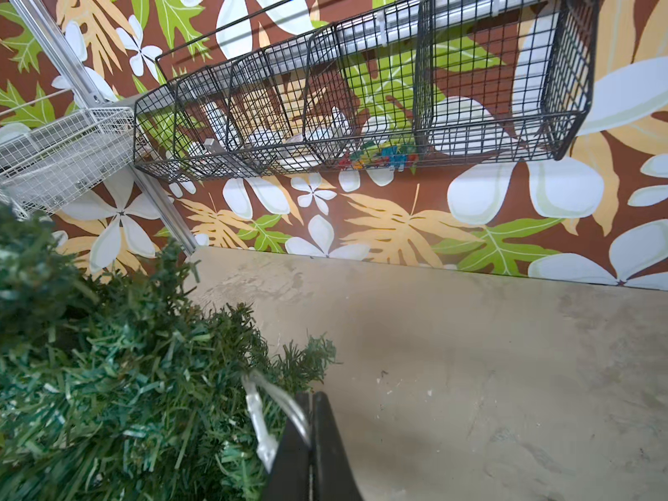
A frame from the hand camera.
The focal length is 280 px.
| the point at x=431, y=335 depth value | 47.0 cm. |
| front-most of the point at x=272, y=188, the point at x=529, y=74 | The point at x=529, y=74. |
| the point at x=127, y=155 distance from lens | 53.6 cm. |
